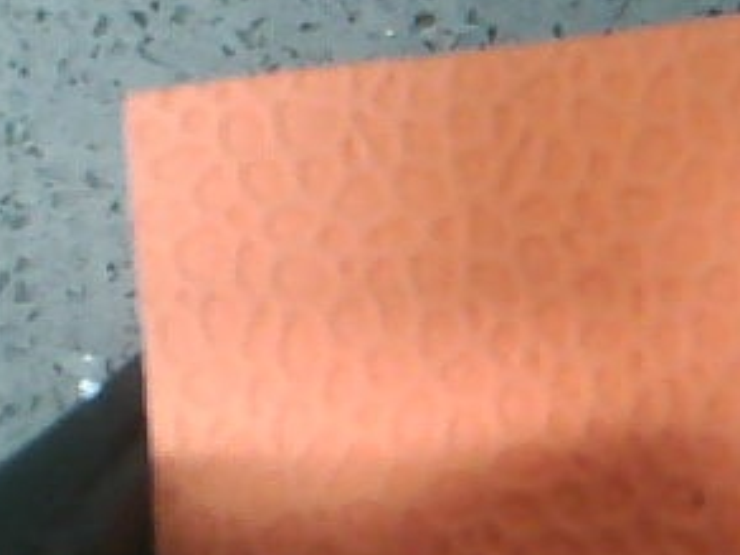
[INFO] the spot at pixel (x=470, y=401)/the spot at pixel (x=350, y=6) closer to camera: the spot at pixel (x=470, y=401)
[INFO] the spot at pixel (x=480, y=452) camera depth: 3.7 in
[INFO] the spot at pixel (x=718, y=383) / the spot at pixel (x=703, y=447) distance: 0.2 in
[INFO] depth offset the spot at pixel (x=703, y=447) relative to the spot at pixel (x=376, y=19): -2.9 in
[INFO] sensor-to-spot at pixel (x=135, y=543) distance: 3.7 in
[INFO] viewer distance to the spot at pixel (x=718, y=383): 3.6 in
